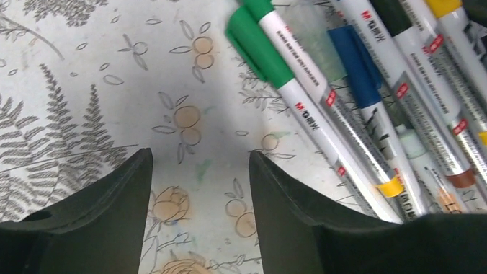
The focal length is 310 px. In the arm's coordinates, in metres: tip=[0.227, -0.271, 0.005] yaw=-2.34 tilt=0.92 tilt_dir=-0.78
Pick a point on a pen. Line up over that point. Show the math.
Pen: pixel (255, 47)
Where the gripper would land: (202, 157)
Offset right in the image ≈ 0.025 m
Offset up in the image ≈ 0.052 m
Image right, in the arm's axes = (cos(yaw), sin(yaw)) = (cos(-2.34), sin(-2.34)) = (-0.696, -0.718)
Image up, in the arm's axes = (-sin(yaw), cos(yaw)) = (0.718, -0.696)
Move = offset right × image right + offset up × image up = 0.025 × (-0.696, -0.718) + 0.052 × (0.718, -0.696) = (0.020, -0.054) m
Target = tip + move = (0.227, -0.271) + (0.020, -0.054) = (0.247, -0.325) m
Distance to move = √(0.020² + (-0.054)²) = 0.058 m
Lined up before the move (within 0.02 m)? 0.058 ≥ 0.02, so no
